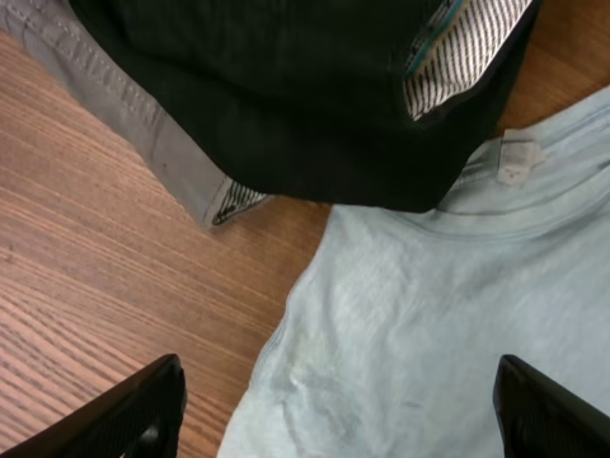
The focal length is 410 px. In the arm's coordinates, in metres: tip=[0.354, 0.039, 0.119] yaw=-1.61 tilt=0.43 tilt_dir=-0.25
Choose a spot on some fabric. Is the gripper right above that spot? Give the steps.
Fabric: at (576, 272)
Where the gripper would land: (319, 282)
Gap right in the image ≈ 0.152 m
Gap up in the image ≈ 0.005 m
Image right, in the arm's axes = (cos(yaw), sin(yaw)) = (cos(-1.61), sin(-1.61)) = (-0.039, -0.999)
Image up, in the arm's axes = (-sin(yaw), cos(yaw)) = (0.999, -0.039)
Move = gap right × image right + gap up × image up = 0.152 × (-0.039, -0.999) + 0.005 × (0.999, -0.039) = (-0.001, -0.152) m
New position = tip + move = (0.354, 0.039) + (-0.001, -0.152) = (0.353, -0.113) m
Length of the move = √((-0.001)² + (-0.152)²) = 0.152 m
Lined up (within 0.02 m)? 0.152 ≥ 0.02, so no
